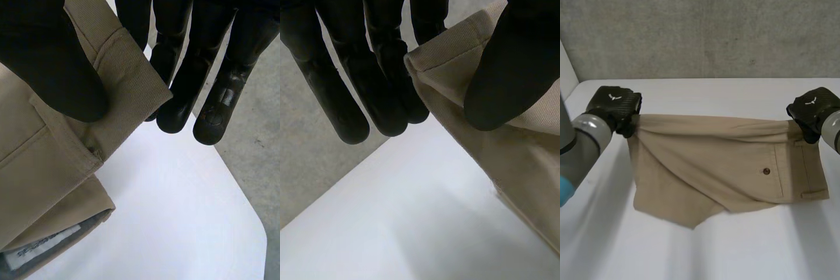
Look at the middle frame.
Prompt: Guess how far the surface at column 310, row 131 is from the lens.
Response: 24 in

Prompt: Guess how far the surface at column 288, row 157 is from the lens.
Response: 23 in

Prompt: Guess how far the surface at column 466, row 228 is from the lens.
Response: 12 in

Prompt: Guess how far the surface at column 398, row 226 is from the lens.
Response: 15 in

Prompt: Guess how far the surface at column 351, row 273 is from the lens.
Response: 14 in

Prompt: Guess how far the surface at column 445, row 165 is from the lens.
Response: 17 in

